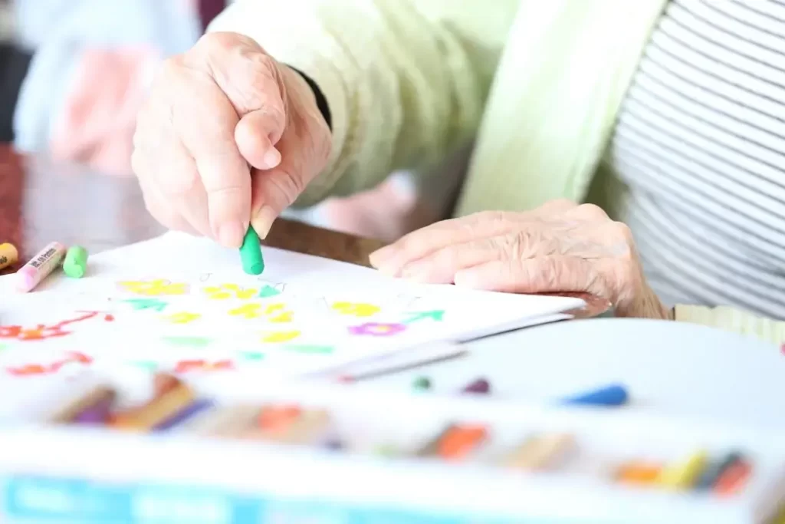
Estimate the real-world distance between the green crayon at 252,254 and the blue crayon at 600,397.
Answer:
229 millimetres
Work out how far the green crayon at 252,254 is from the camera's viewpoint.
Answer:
702 millimetres
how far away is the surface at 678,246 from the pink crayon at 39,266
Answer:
439 millimetres
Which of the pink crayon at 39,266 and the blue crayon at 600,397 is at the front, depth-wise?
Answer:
The blue crayon
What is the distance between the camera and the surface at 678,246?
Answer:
916 millimetres
